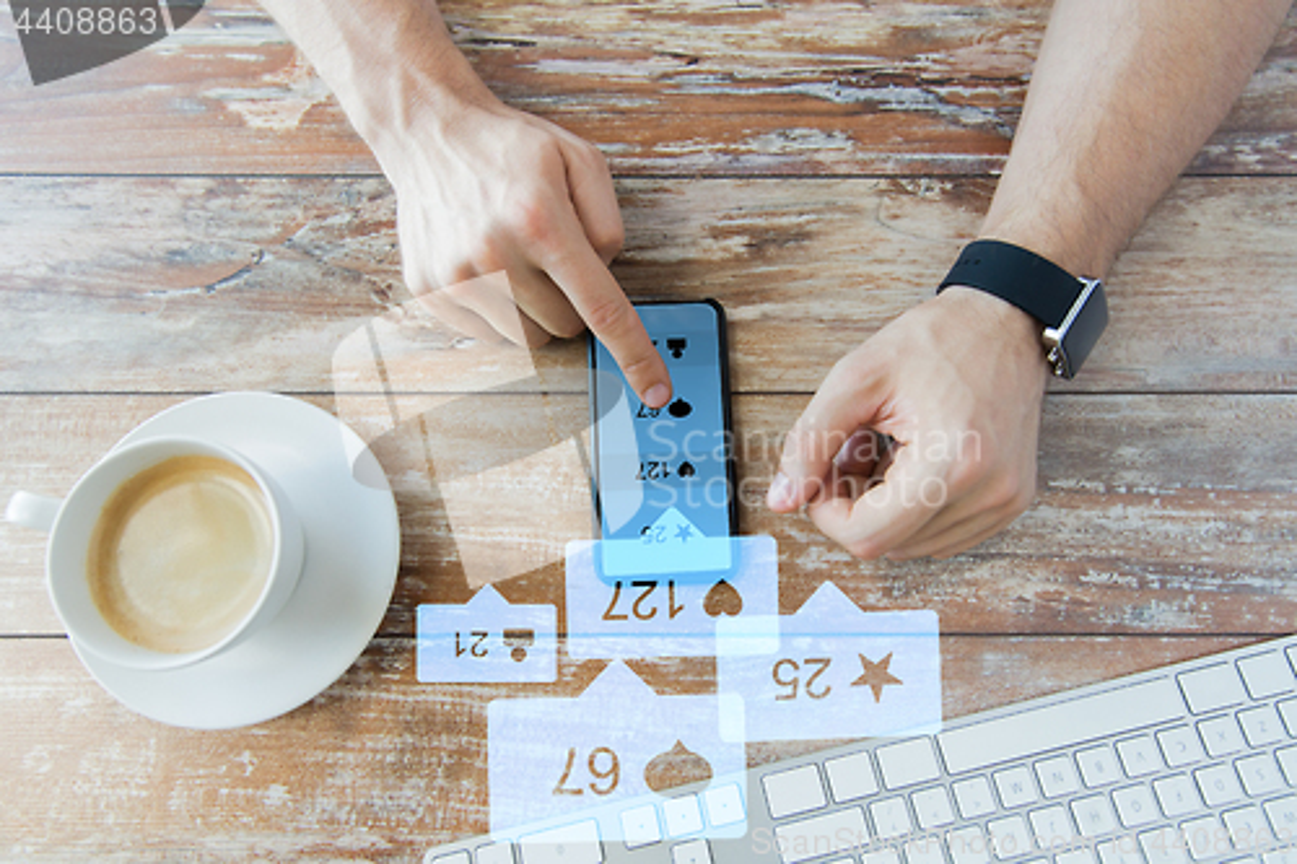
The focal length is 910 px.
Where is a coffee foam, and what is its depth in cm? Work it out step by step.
Pixel: (180, 553)
Edge pixels: (128, 639), (237, 465)
Span in the image = √((237 - 128)² + (639 - 465)²) = 205 px
Physical span ≈ 8.8 cm
Distance from the camera = focal length · physical span / span in the image = 910 · 8.8 / 205 = 39.1 cm
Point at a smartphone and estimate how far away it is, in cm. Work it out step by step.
Pixel: (667, 450)
Edge pixels: (660, 574), (675, 304)
Span in the image = √((675 - 660)² + (574 - 304)²) = 270 px
Physical span ≈ 13.1 cm
Distance from the camera = focal length · physical span / span in the image = 910 · 13.1 / 270 = 44.2 cm
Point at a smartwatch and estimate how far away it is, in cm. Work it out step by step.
Pixel: (1038, 297)
Edge pixels: (966, 247), (1098, 338)
Span in the image = √((1098 - 966)² + (338 - 247)²) = 160 px
Physical span ≈ 7.3 cm
Distance from the camera = focal length · physical span / span in the image = 910 · 7.3 / 160 = 41.5 cm
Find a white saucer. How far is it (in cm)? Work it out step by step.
Pixel: (325, 574)
Edge pixels: (234, 725), (328, 413)
Span in the image = √((328 - 234)² + (725 - 413)²) = 326 px
Physical span ≈ 14.5 cm
Distance from the camera = focal length · physical span / span in the image = 910 · 14.5 / 326 = 40.5 cm
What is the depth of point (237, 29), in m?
0.476
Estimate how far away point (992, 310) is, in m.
0.410
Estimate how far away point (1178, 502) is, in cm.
44.0
